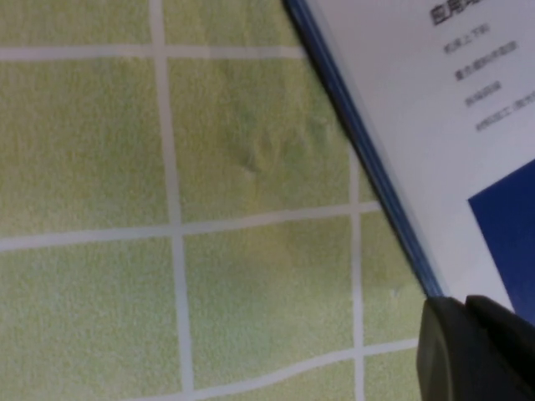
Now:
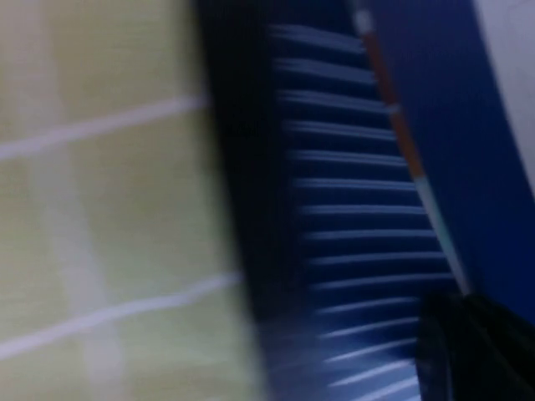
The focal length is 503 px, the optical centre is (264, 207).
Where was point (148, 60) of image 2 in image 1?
out of view
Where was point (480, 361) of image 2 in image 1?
on the gripper
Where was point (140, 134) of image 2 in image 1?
out of view
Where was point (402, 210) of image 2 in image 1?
out of view
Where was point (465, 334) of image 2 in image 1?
on the gripper
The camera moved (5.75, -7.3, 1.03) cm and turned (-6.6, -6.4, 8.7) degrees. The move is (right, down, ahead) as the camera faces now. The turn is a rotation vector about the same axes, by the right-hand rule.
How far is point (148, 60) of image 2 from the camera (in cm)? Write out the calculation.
Same point in image 1: out of view, so can't triangulate
Estimated depth ≈ 10.5 cm
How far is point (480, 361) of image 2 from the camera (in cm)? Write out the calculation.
Same point in image 1: it moves with the camera, so can't triangulate
Estimated depth ≈ 8.3 cm
